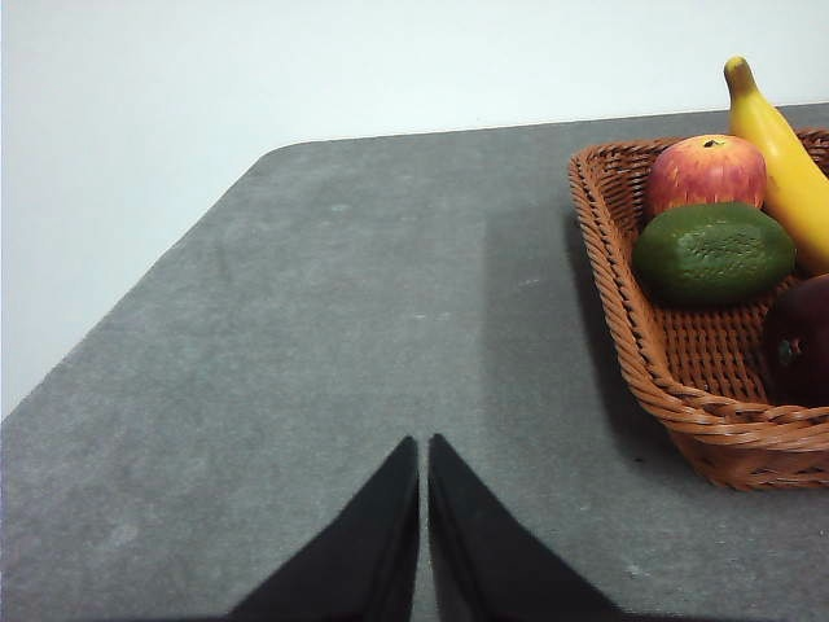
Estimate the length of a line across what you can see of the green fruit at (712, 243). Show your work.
True size ≈ 5.8 cm
Edges: (711, 204), (716, 304)
Size in pixels = √((716 − 711)² + (304 − 204)²) = 100 px
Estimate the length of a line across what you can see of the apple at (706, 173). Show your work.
True size ≈ 7.4 cm
Edges: (647, 179), (765, 168)
Size in pixels = √((765 − 647)² + (179 − 168)²) = 119 px
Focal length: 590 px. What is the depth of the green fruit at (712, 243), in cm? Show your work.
Depth = focal length × true size / size in pixels = 590 × 5.8 / 100 = 34.2 cm
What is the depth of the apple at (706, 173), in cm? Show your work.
Depth = focal length × true size / size in pixels = 590 × 7.4 / 119 = 36.7 cm
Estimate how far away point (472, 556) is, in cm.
7.8
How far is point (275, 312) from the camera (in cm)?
44.1
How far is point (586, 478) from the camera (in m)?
0.28
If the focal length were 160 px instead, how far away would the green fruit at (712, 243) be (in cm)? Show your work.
Depth = focal length × true size / size in pixels = 160 × 5.8 / 100 = 9.3 cm
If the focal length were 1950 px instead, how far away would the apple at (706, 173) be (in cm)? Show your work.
Depth = focal length × true size / size in pixels = 1950 × 7.4 / 119 = 121.3 cm
